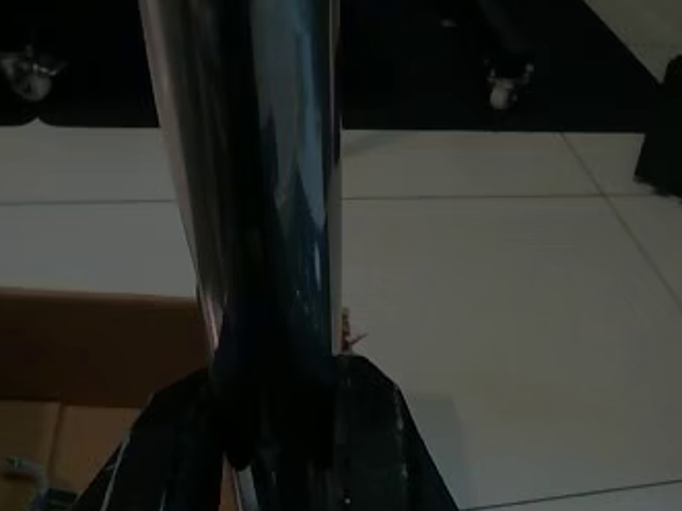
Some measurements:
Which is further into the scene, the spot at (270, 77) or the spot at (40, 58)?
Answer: The spot at (40, 58) is deeper.
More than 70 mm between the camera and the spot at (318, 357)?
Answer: yes
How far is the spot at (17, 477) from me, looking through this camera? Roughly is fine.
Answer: Its depth is about 895 mm.
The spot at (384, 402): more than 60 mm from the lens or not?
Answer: yes
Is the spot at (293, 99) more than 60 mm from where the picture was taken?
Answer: yes
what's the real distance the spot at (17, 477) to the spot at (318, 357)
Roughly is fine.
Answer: It comes to 909 mm.
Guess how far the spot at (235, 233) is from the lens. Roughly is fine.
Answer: Depth: 82 mm.
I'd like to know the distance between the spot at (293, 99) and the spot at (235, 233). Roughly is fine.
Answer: It's about 15 mm.
